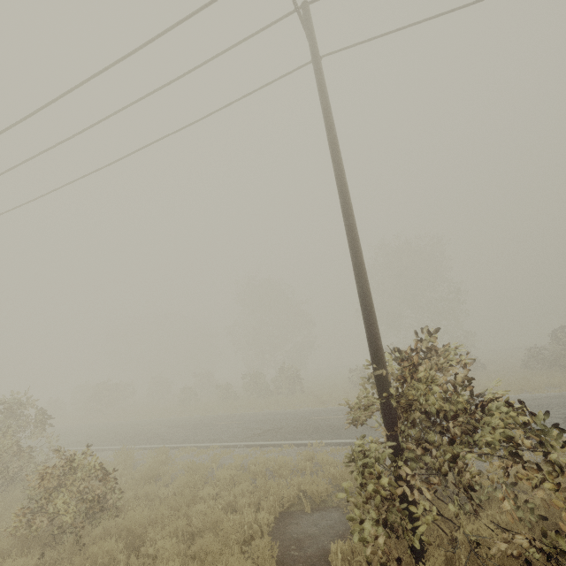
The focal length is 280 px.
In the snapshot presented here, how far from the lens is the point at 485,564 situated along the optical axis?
385 centimetres

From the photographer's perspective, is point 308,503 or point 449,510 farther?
point 308,503

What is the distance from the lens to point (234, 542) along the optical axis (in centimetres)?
551

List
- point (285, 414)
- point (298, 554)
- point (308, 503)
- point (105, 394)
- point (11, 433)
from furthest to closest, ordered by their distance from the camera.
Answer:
point (105, 394)
point (285, 414)
point (11, 433)
point (308, 503)
point (298, 554)

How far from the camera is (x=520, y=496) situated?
5.88 m

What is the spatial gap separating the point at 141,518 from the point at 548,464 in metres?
7.72

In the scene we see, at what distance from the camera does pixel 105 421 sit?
83.5 ft

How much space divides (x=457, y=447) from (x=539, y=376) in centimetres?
1990

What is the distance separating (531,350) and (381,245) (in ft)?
67.4

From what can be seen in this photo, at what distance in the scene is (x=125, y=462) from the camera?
1091cm

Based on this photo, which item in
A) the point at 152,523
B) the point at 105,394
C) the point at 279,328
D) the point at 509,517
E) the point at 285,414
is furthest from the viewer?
the point at 279,328

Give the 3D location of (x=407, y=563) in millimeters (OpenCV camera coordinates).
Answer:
(1953, 4414, 4449)

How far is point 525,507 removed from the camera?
5504 millimetres

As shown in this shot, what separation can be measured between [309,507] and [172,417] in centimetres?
1831

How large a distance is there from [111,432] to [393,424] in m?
19.7

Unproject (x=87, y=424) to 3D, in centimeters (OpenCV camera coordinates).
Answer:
(-1676, 1207, 2422)

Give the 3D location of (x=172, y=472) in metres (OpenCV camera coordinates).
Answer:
(-3.97, 6.84, 10.20)

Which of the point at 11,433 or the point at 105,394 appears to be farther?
the point at 105,394

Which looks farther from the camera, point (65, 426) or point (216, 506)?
point (65, 426)

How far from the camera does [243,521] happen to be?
20.5 ft
